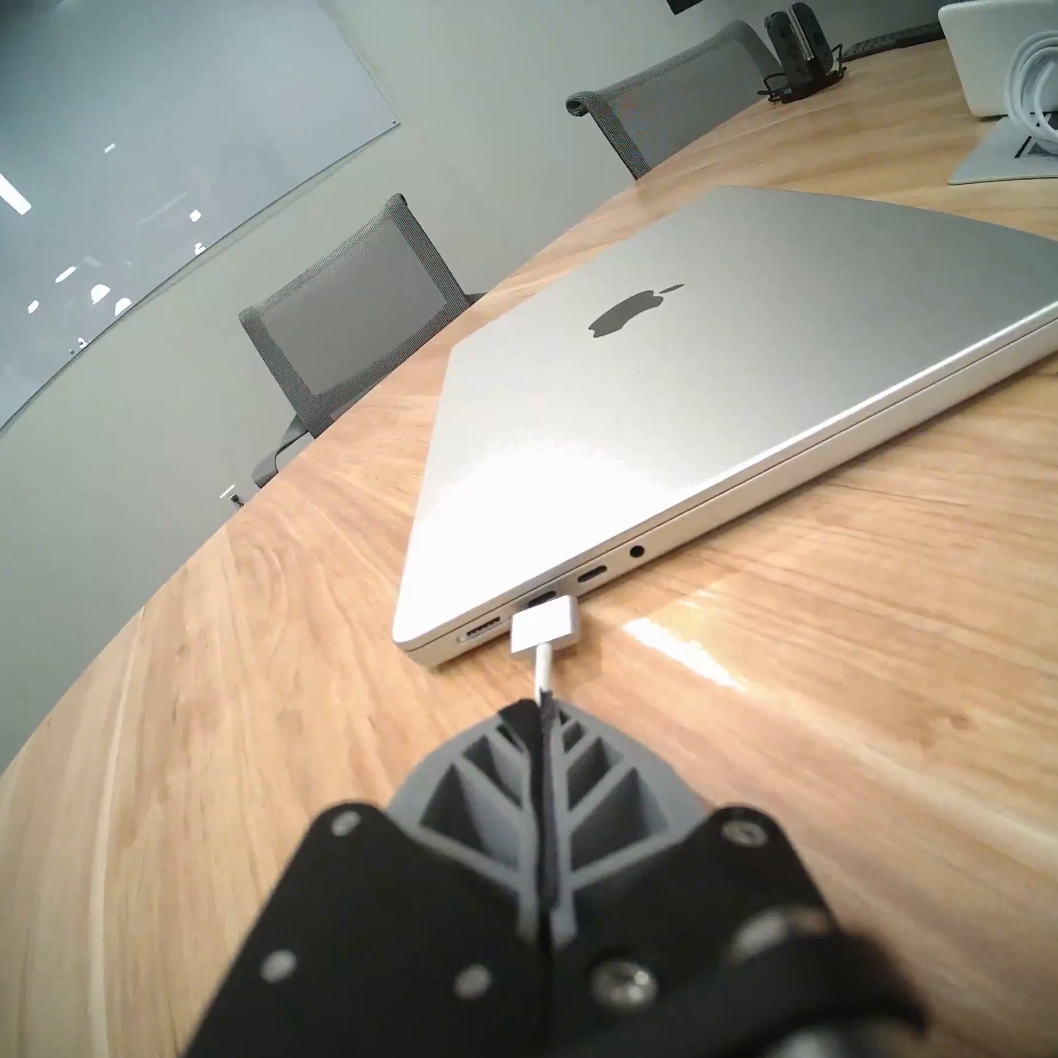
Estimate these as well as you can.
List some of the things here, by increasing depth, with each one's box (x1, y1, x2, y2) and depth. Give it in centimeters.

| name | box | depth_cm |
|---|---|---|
| gray mesh office chair | [566, 21, 780, 179] | 78.0 |
| gray mesh office chair | [239, 194, 470, 488] | 116.6 |

